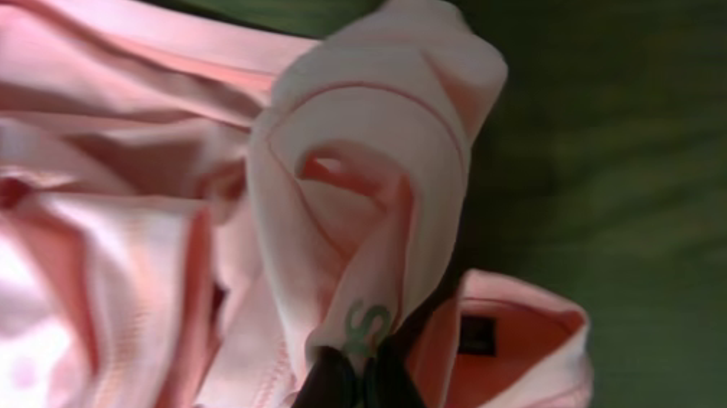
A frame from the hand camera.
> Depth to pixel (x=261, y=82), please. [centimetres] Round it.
Looks like 17 centimetres.
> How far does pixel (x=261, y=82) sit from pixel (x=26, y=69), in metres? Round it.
The distance is about 0.09 metres.
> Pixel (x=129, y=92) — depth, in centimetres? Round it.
Approximately 17 centimetres.
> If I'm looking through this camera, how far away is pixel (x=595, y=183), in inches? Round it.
About 7 inches.
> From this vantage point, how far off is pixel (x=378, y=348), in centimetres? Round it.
Roughly 9 centimetres from the viewpoint.
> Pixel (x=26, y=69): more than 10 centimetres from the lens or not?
yes
